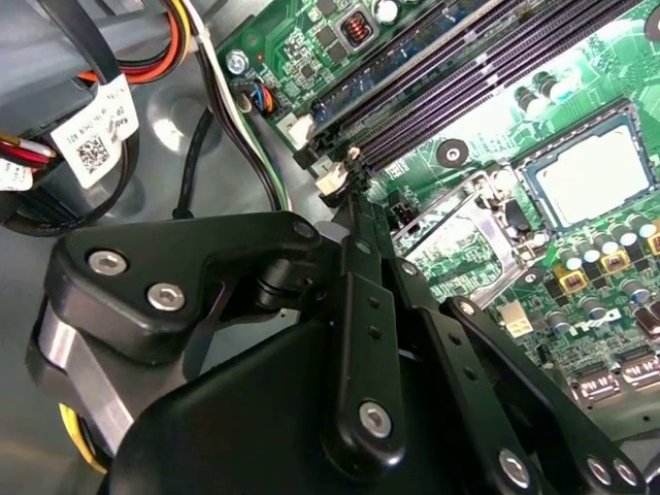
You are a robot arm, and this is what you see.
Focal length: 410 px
point (141, 210) distance from viewpoint: 192mm
real distance point (141, 210) to point (124, 26): 106mm
point (27, 176) observed depth: 112mm
nearer to lens (point (124, 26) / point (611, 189)): point (124, 26)
camera range gap point (567, 315) over point (417, 159): 43mm
camera-to-point (521, 203) distance: 165mm
